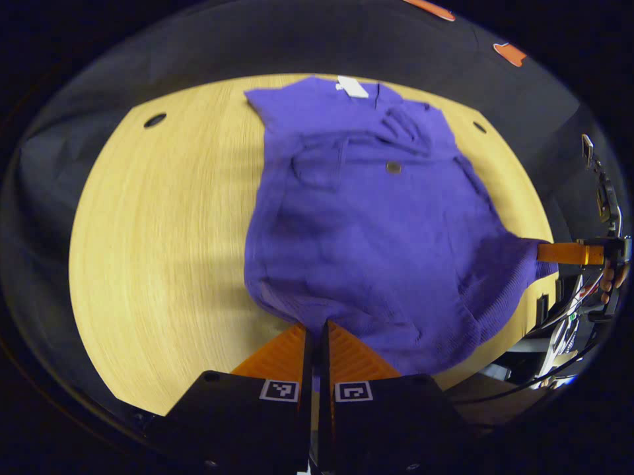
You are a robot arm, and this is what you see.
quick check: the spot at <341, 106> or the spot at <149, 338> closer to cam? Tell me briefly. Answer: That would be the spot at <149, 338>.
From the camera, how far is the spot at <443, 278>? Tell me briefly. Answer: Depth: 243 mm.
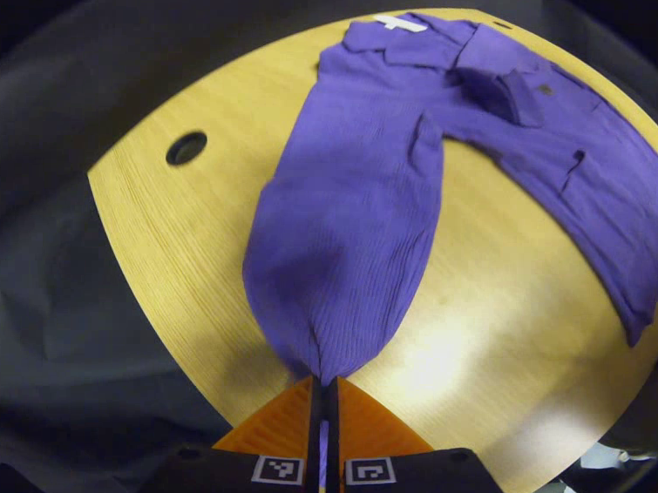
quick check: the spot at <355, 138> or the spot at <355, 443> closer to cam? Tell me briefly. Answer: That would be the spot at <355, 443>.
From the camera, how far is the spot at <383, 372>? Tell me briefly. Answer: Depth: 179 mm.
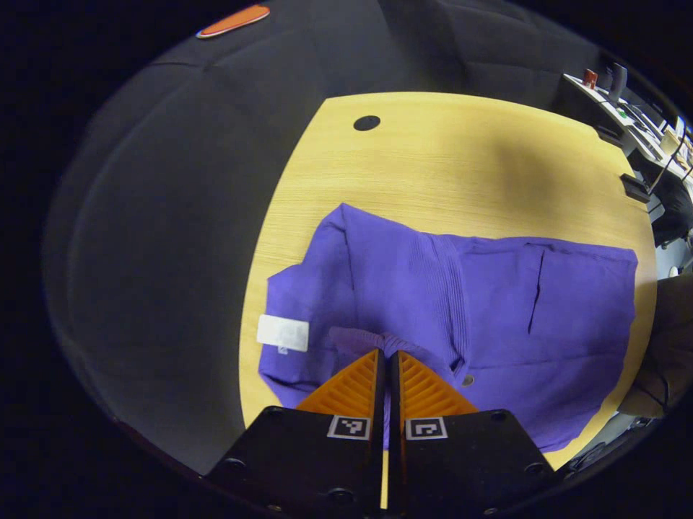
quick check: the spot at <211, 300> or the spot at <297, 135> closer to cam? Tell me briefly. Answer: That would be the spot at <211, 300>.
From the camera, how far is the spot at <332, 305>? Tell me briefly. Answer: Depth: 325 mm.
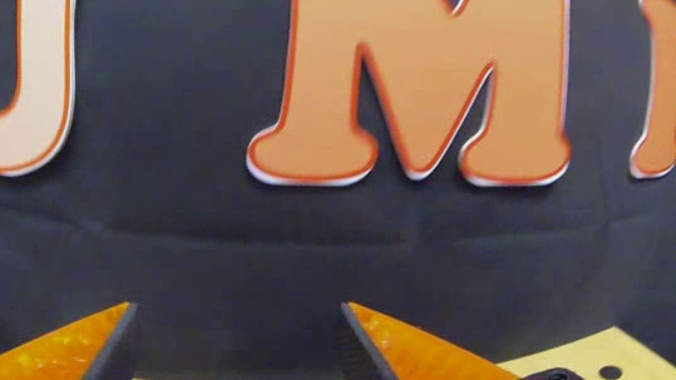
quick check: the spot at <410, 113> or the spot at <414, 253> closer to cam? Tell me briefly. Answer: That would be the spot at <410, 113>.
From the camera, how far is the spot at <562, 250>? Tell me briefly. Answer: Depth: 371 mm.
